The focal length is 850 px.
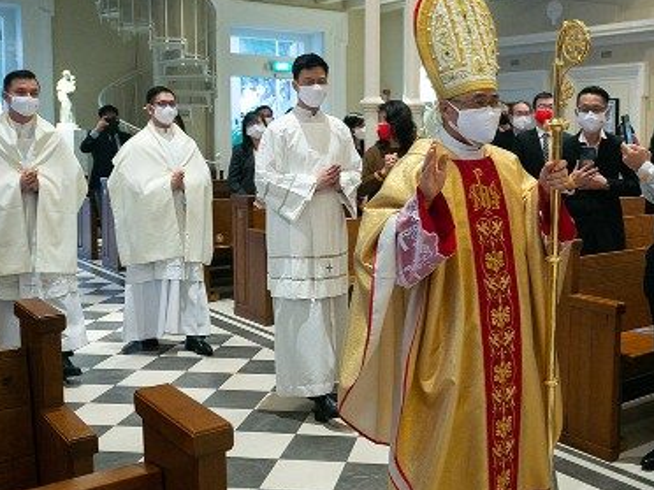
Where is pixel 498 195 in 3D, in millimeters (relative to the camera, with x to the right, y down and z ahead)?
(504, -145, 2474)

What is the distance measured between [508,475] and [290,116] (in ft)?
7.81

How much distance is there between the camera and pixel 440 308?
2.37m

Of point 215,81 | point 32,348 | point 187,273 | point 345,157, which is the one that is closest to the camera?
point 32,348

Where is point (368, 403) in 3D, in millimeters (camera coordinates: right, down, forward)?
(123, 463, 2503)

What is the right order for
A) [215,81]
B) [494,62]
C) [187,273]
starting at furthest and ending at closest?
[215,81] > [187,273] > [494,62]

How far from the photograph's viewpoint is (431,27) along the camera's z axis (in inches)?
94.8

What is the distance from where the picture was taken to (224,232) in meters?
7.72

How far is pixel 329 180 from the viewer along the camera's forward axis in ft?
13.6

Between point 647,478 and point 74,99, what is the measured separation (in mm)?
11182

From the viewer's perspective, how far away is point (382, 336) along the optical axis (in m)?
2.47

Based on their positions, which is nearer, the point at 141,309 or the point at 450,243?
the point at 450,243

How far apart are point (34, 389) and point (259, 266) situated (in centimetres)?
423

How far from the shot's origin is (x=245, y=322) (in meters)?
6.44

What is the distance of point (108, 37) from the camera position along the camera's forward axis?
1316cm

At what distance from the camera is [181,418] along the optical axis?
129cm

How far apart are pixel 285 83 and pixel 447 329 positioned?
13.2 m

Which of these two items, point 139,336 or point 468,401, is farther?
point 139,336

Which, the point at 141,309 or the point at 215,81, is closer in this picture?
the point at 141,309

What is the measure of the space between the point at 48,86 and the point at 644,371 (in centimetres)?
1068

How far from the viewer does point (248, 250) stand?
642 centimetres

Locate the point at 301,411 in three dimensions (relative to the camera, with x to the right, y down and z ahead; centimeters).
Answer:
(-12, 85, 439)

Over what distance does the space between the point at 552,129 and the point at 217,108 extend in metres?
12.0
